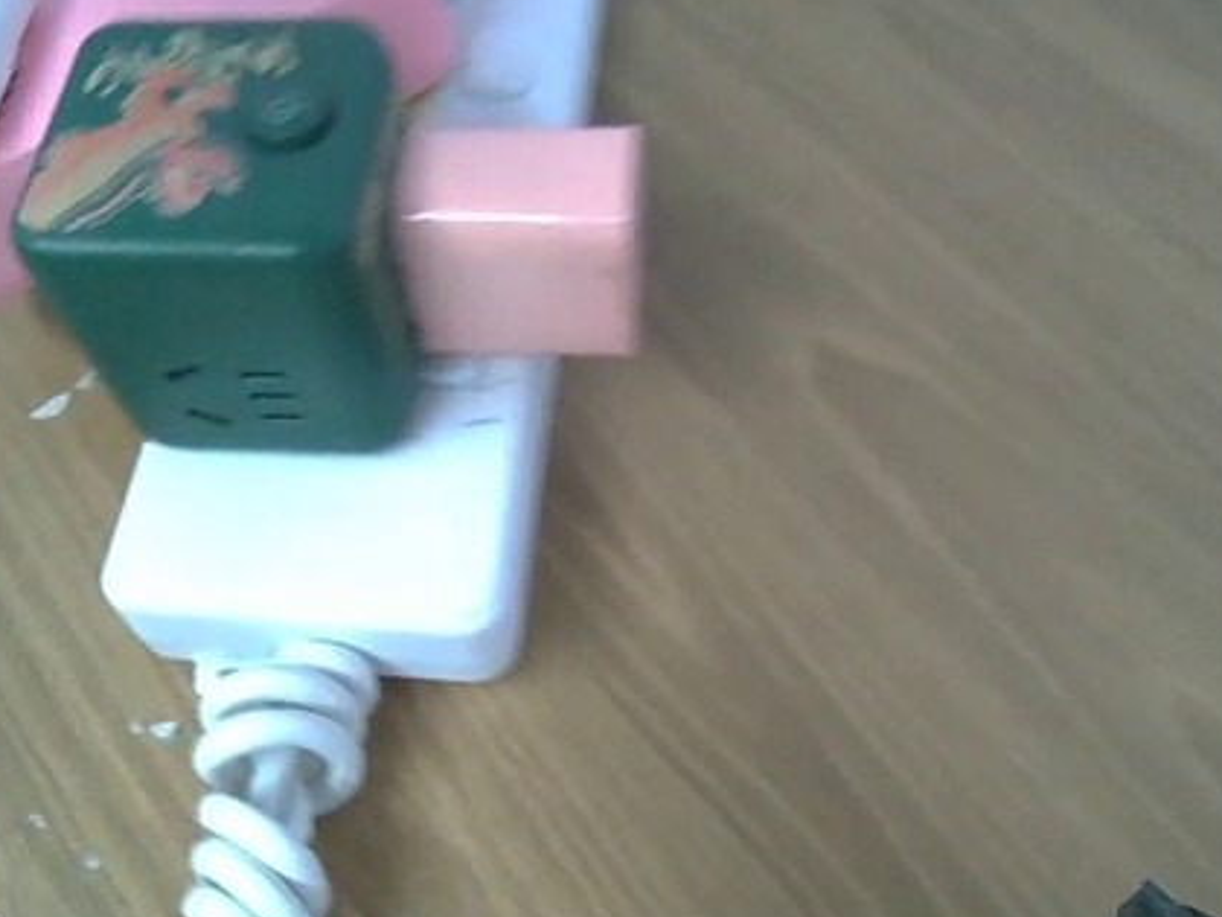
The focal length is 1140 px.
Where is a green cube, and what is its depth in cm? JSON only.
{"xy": [210, 187], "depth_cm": 17.8}
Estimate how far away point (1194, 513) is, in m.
0.25
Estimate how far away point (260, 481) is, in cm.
22.3
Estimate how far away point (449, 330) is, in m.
0.21
